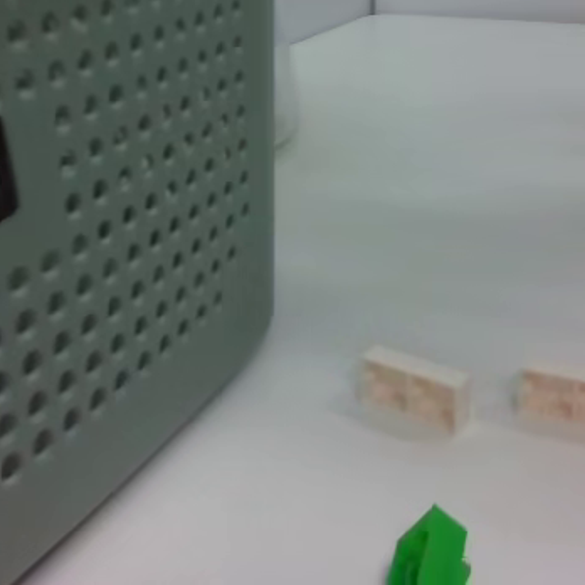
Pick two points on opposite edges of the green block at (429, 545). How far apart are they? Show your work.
Physical span ≈ 1.6 cm
Endpoints: (397, 545), (464, 545)
Apparent span = 464 − 397 = 67 px
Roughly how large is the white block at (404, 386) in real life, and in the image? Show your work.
Physical span ≈ 3.2 cm
Endpoints: (363, 373), (467, 406)
Apparent span = √((467 − 363)² + (406 − 373)²) = 109 px
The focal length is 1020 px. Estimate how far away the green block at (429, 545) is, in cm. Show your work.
Depth = focal length × physical span / apparent span = 1020 × 1.6 / 67 = 24.4 cm
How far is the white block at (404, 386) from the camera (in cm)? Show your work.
Depth = focal length × physical span / apparent span = 1020 × 3.2 / 109 = 29.9 cm
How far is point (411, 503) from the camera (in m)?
0.27
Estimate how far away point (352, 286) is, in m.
0.39
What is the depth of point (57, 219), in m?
0.23
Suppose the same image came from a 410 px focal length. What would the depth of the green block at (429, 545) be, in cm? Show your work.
Depth = focal length × physical span / apparent span = 410 × 1.6 / 67 = 9.8 cm
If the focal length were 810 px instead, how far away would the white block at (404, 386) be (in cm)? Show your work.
Depth = focal length × physical span / apparent span = 810 × 3.2 / 109 = 23.8 cm
